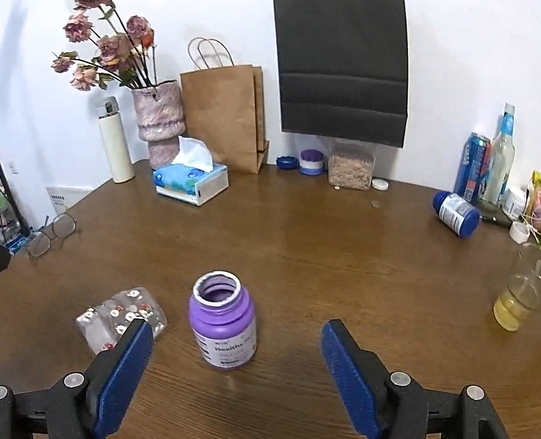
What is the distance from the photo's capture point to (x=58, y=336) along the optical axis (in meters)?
0.284

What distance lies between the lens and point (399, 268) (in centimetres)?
40.2

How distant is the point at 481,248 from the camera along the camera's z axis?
0.442m

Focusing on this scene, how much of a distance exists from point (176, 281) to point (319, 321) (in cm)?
20.7

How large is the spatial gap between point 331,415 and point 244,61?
706 mm

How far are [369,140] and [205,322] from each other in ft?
1.467

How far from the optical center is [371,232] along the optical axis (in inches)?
18.99

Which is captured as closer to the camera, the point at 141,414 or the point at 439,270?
the point at 141,414

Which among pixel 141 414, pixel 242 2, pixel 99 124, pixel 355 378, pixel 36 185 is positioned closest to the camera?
pixel 355 378

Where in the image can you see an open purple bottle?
(224, 326)

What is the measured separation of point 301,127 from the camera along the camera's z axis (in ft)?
1.838

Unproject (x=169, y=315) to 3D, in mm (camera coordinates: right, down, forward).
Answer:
(-127, 122, 332)

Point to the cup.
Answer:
[518, 296]

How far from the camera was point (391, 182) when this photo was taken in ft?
2.151

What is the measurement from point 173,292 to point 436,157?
0.648 meters

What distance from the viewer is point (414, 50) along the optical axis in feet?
1.612

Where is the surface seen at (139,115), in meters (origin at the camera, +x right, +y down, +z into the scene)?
(-0.331, -0.278, 0.650)

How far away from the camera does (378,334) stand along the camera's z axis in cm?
30.7

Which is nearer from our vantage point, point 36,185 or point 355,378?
point 355,378
